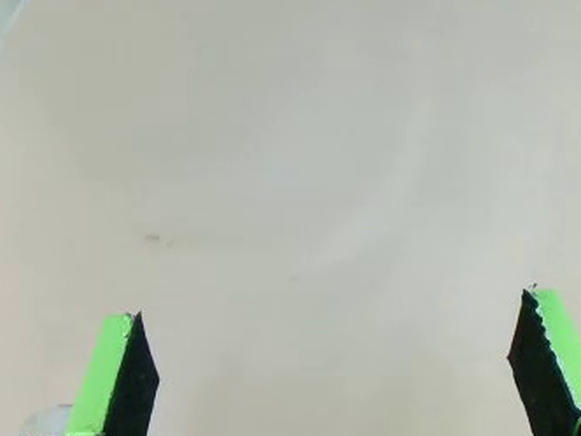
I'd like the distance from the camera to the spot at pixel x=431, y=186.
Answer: approx. 15.3 inches
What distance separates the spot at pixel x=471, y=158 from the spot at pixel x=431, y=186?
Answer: approx. 1.3 inches
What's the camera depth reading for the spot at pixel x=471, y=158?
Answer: approx. 15.3 inches
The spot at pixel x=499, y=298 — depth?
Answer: approx. 14.7 inches
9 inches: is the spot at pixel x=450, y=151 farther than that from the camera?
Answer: yes
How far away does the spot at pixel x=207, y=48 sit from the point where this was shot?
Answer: approx. 16.5 inches
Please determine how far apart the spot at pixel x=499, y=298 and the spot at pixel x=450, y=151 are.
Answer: approx. 3.8 inches
